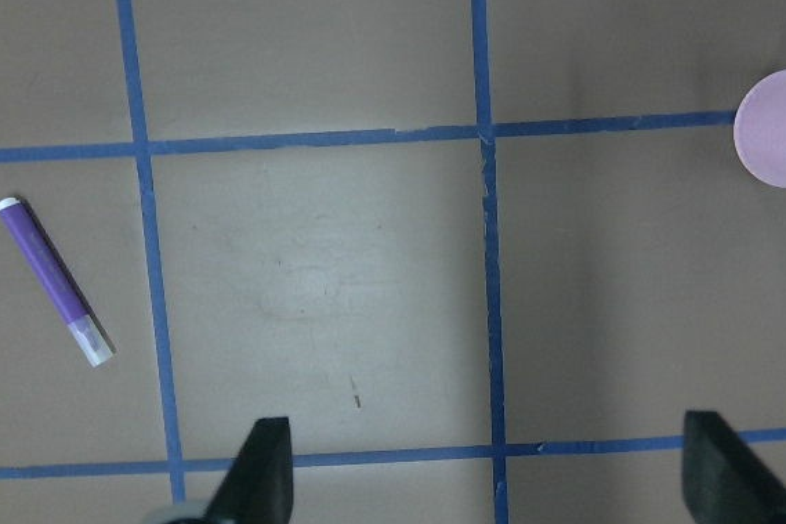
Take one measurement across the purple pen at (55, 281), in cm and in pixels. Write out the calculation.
True span ~ 13.3 cm
Edge pixels: (5, 199), (104, 361)
Apparent span = sqrt((104 - 5)**2 + (361 - 199)**2) = 190 px
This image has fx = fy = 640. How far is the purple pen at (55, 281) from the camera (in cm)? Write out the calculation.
Depth = focal length * true span / apparent span = 640 * 13.3 / 190 = 44.8 cm
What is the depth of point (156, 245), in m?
0.46
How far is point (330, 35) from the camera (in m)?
0.44
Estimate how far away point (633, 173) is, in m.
0.45
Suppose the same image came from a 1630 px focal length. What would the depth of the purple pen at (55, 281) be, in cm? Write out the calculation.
Depth = focal length * true span / apparent span = 1630 * 13.3 / 190 = 114.1 cm
